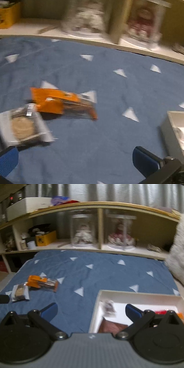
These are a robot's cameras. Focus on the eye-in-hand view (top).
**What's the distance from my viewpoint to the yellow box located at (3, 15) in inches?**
22.3 in

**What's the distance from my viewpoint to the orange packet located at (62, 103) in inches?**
12.8 in

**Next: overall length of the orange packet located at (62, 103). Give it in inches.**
5.0 in

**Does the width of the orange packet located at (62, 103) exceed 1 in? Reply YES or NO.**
YES

